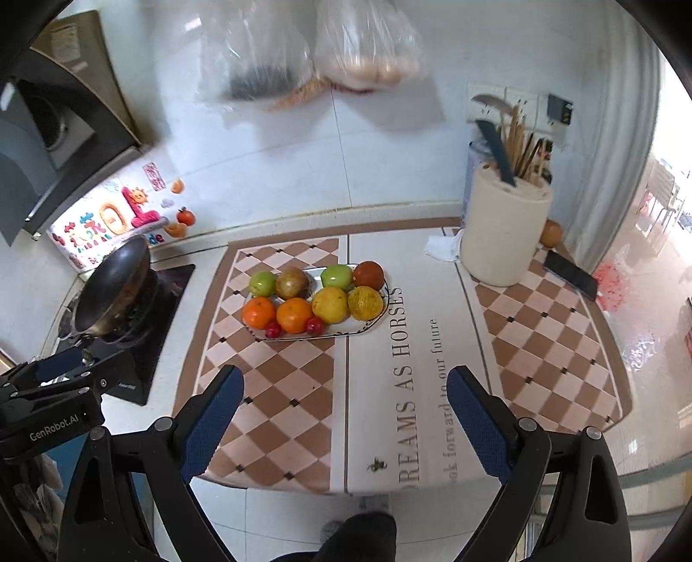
Q1. Find out if the cream utensil holder at pixel (x=504, y=229) is farther than 7.5 inches from the camera
A1. Yes

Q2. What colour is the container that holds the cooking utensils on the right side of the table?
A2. The utensil container is cream.

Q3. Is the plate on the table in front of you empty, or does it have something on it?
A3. Filled with fruit

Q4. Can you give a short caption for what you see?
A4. Robot grippers facing a kitchen table

